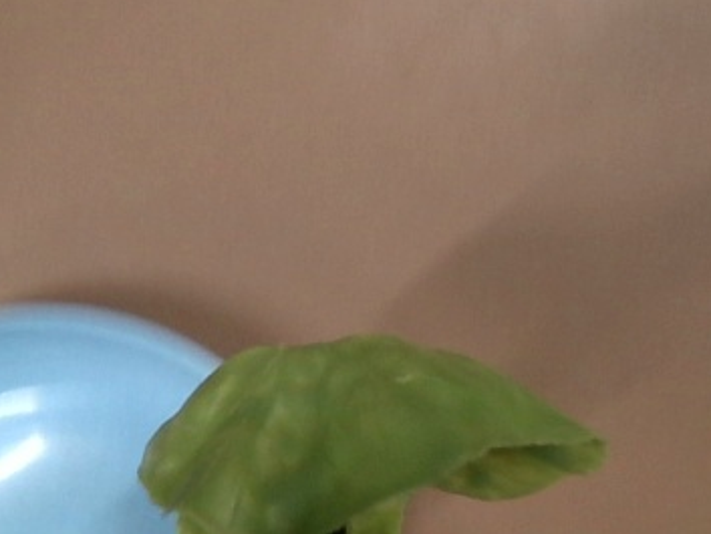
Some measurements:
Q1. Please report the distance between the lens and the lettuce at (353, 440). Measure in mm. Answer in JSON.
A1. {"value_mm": 147}

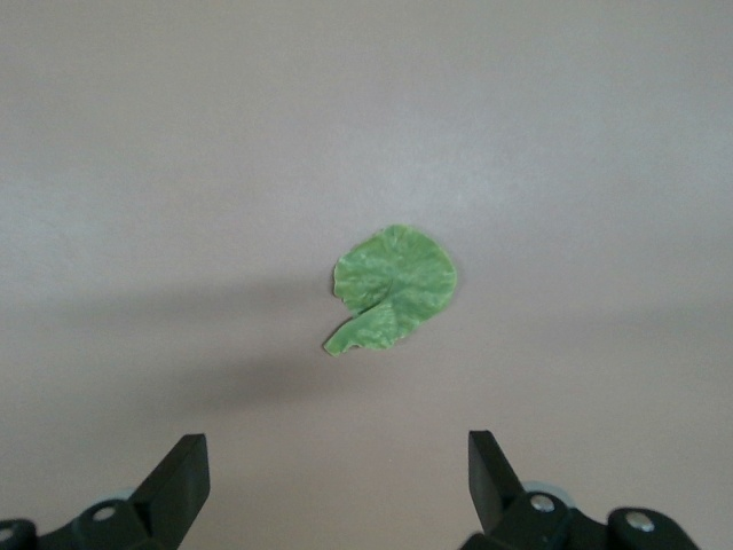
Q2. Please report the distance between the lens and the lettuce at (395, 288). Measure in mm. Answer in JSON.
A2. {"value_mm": 430}

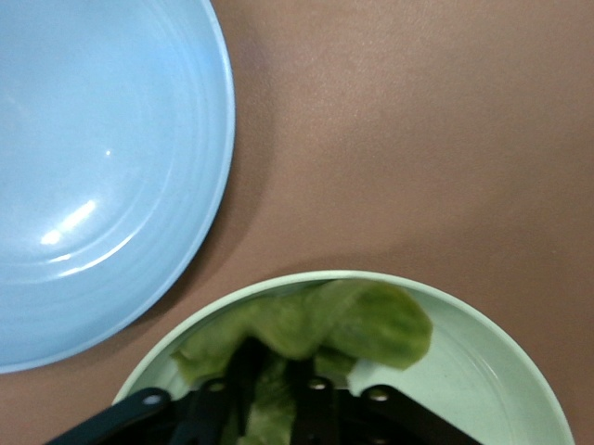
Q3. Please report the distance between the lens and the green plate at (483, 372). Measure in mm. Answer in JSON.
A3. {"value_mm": 151}

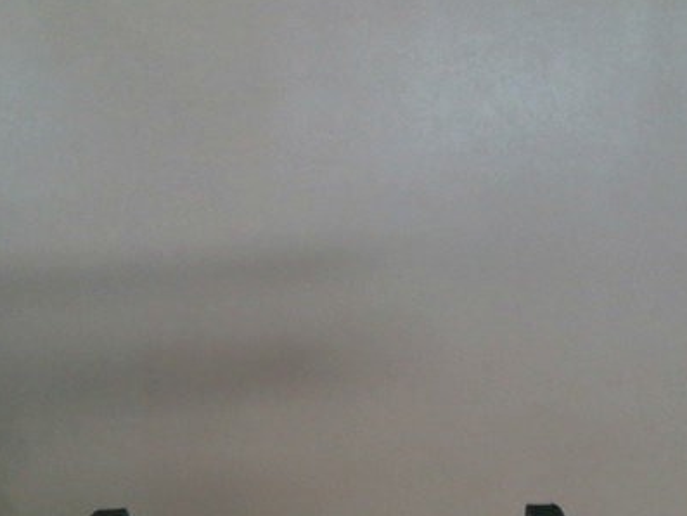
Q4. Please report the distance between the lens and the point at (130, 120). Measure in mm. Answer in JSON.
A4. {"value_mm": 613}

